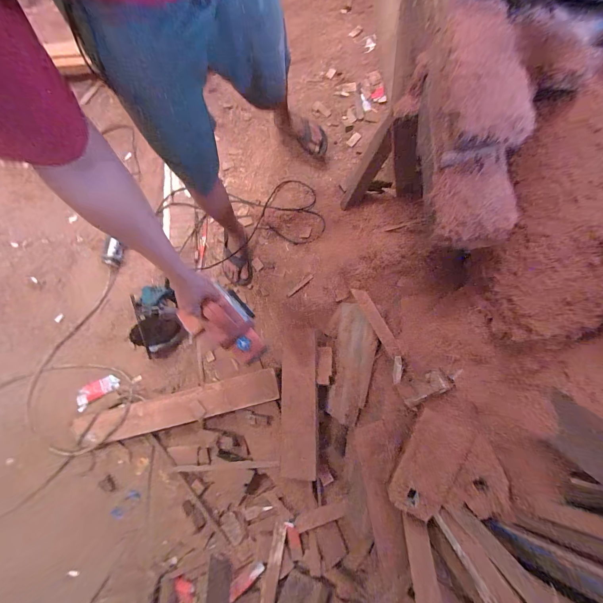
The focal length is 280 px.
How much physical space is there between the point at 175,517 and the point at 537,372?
51.87 inches

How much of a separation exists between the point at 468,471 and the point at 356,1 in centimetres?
238.4

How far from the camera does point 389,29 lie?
148.0 cm

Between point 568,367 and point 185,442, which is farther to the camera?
point 185,442

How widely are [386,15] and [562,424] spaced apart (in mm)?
2026

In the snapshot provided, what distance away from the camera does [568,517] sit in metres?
0.757

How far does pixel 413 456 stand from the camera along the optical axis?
0.838m

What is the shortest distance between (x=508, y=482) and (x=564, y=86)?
994 mm

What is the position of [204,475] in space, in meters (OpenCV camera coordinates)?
(-0.372, 0.670, 1.077)

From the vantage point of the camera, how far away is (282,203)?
1.275 m

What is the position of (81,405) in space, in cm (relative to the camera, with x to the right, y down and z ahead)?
(-88.1, 41.6, 111.9)

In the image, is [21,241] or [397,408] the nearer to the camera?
[397,408]

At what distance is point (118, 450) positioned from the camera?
1.102 meters

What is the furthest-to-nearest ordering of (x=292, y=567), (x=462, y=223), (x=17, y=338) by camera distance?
(x=17, y=338) → (x=292, y=567) → (x=462, y=223)

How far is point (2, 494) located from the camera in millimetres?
1047

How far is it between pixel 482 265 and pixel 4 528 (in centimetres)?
184.2

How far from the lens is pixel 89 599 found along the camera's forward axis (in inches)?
41.38

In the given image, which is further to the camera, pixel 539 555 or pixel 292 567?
pixel 292 567

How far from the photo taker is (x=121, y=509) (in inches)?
43.01

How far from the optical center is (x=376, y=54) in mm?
1532

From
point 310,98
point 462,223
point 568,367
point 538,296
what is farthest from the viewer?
point 310,98

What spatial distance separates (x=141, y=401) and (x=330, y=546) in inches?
34.00

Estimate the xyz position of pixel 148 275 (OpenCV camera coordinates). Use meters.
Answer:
(-0.655, -0.113, 1.202)
